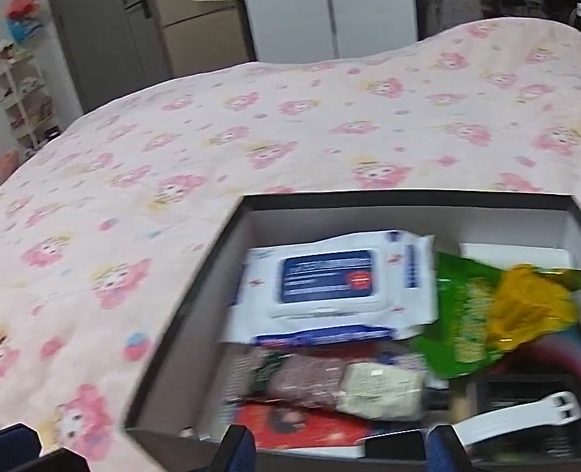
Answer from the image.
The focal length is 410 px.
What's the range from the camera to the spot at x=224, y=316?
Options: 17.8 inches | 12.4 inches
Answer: 12.4 inches
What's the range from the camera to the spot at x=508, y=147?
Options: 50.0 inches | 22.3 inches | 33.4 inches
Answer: 22.3 inches
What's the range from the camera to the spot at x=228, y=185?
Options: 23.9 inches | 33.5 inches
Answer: 23.9 inches
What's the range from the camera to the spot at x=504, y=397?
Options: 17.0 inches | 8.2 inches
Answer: 8.2 inches
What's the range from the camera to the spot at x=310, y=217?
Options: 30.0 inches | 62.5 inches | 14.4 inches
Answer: 14.4 inches
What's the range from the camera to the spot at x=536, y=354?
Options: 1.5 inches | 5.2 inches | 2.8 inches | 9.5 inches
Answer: 9.5 inches
